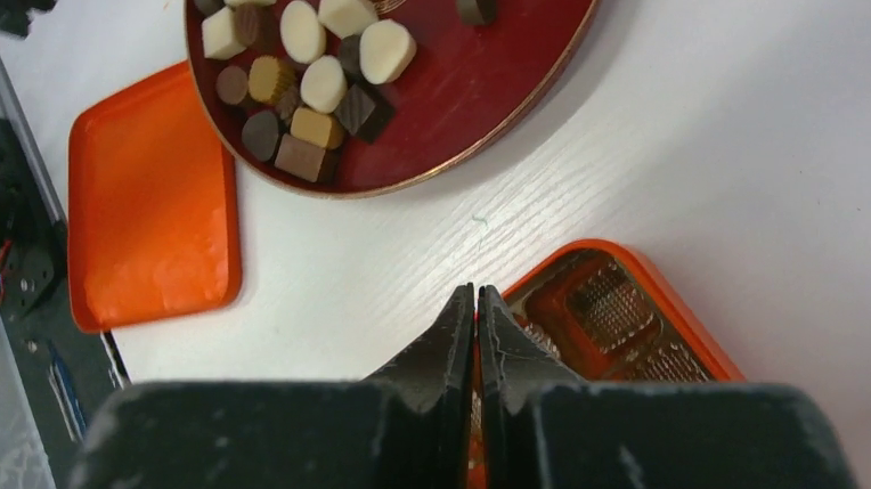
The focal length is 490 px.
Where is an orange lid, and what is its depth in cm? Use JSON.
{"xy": [154, 243], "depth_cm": 37.1}
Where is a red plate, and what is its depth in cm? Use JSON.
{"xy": [483, 71], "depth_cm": 26.4}
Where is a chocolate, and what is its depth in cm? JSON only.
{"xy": [477, 3], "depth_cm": 25.0}
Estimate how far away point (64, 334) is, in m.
0.417
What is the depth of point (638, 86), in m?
0.235
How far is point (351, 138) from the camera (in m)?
0.297
